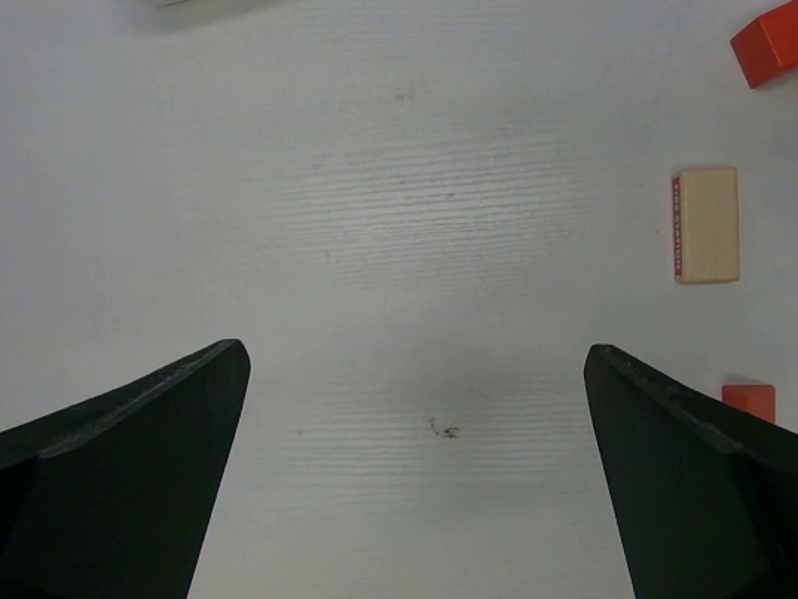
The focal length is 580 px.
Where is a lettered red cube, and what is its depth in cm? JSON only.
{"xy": [785, 37], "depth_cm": 27.7}
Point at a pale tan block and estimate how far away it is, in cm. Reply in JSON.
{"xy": [705, 190], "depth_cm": 29.7}
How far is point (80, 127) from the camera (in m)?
0.327
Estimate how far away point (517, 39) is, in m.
0.314
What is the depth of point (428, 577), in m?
0.323
